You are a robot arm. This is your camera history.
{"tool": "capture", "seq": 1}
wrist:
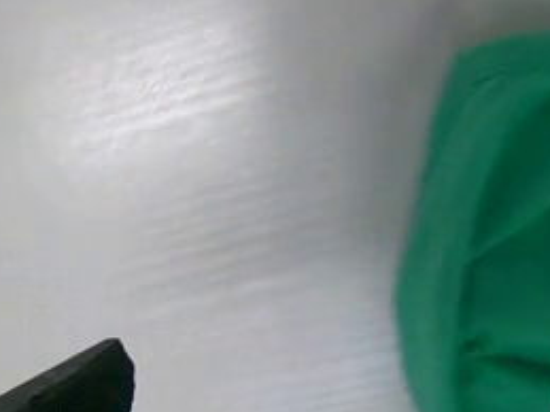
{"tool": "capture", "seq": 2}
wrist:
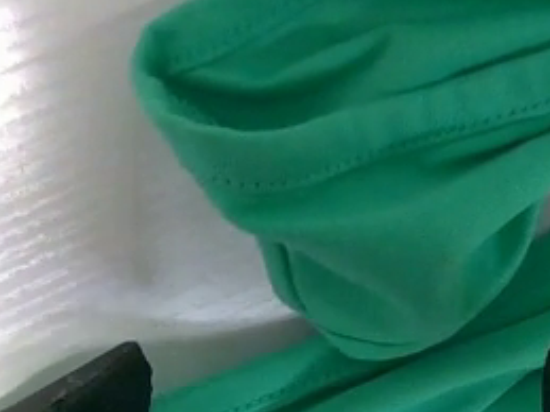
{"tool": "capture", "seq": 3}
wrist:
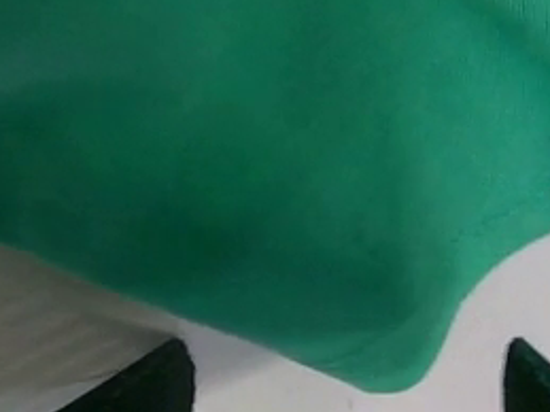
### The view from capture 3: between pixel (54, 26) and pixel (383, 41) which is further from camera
pixel (383, 41)

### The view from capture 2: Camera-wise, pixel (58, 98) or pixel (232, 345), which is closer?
pixel (58, 98)

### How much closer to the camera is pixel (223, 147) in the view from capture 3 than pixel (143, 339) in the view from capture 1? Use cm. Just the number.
14.5

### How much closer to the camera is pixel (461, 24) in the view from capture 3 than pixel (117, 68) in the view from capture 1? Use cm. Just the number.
11.5

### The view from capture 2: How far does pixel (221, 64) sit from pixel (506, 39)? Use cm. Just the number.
4.8

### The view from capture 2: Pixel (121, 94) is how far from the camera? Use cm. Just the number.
15.0

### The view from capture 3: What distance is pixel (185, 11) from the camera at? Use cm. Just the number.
10.4

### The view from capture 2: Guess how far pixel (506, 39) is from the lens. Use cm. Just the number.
14.0

